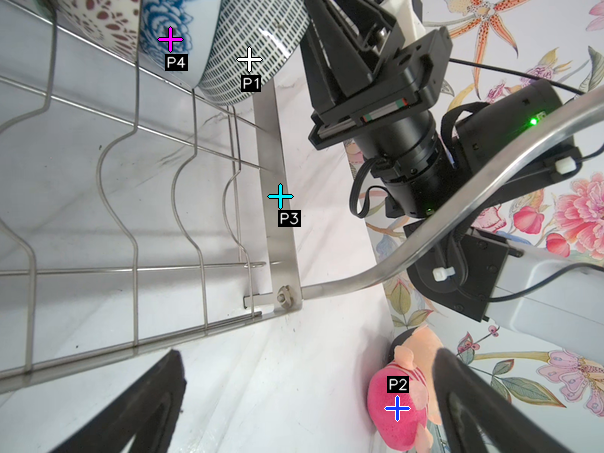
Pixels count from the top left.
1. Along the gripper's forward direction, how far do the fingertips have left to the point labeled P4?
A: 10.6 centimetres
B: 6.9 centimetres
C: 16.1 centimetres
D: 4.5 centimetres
A
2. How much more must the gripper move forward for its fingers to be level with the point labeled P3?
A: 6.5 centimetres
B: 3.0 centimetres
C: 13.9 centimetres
C
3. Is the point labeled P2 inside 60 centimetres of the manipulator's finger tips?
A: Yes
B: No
A
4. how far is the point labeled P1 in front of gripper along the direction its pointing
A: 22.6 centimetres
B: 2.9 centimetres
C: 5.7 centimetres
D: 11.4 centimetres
D
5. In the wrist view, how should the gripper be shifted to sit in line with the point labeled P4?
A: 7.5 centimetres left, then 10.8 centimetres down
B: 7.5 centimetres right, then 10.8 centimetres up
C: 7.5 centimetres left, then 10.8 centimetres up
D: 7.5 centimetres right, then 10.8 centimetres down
C
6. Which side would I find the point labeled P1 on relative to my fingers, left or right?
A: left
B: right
A
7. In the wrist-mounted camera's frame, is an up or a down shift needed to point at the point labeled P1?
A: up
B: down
A
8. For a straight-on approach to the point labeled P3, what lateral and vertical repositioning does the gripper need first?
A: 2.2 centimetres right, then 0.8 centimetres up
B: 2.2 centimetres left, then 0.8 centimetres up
B
